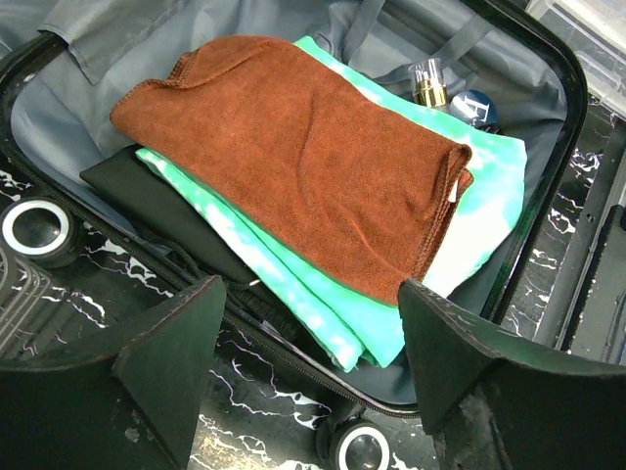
Can u tell how long the brown cloth is
I need it in cm. -> 27.2
camera to the brown cloth distance pls
I need it in cm. -> 33.0
Distance of the luggage from the lens, in cm? -> 31.1
